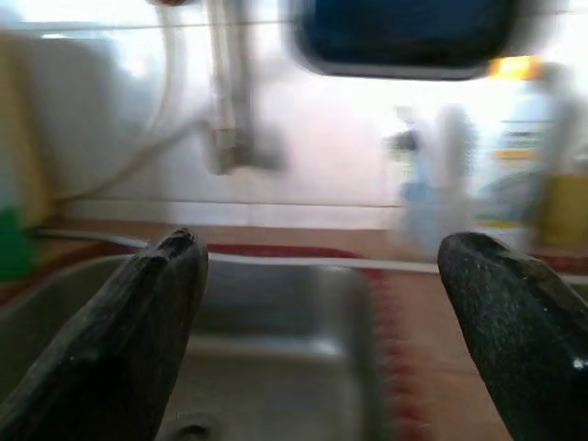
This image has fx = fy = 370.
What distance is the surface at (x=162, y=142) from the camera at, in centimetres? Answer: 51.4 centimetres
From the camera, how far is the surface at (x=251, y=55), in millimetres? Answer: 460 millimetres
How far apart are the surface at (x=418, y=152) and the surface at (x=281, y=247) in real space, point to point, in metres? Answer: 0.211 metres
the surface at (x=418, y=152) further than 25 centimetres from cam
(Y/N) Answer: Y
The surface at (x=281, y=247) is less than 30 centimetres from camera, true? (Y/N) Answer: N
